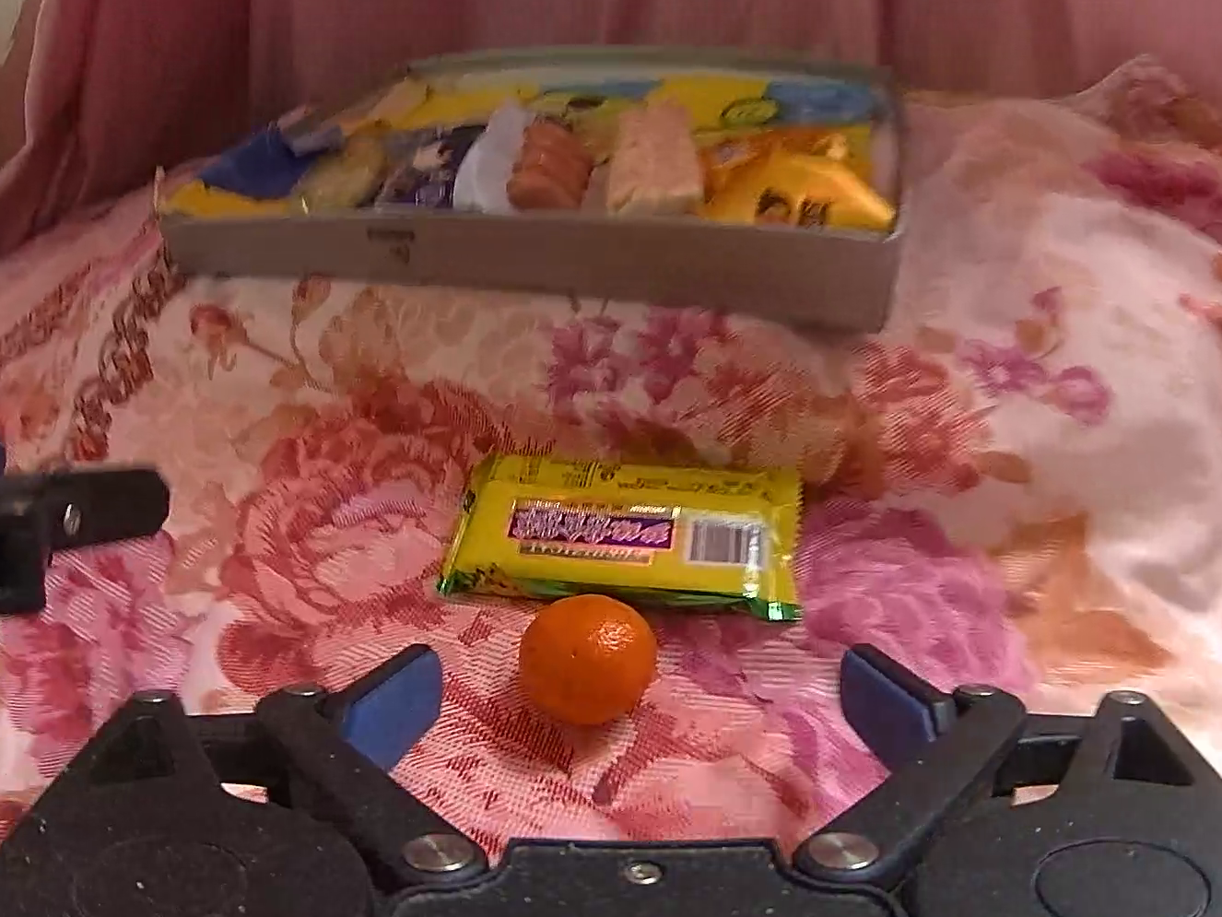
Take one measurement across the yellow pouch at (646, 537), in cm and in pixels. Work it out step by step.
True size: about 10.8 cm
Edge pixels: (456, 527), (795, 545)
Size in pixels = sqrt((795 - 456)^2 + (545 - 527)^2) = 339 px
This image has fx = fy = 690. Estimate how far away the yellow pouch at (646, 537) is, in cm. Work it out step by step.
Depth = focal length * true size / size in pixels = 690 * 10.8 / 339 = 22.0 cm
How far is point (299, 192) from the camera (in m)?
0.26
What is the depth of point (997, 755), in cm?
7.2
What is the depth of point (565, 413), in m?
0.24
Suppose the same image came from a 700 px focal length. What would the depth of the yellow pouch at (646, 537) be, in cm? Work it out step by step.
Depth = focal length * true size / size in pixels = 700 * 10.8 / 339 = 22.3 cm
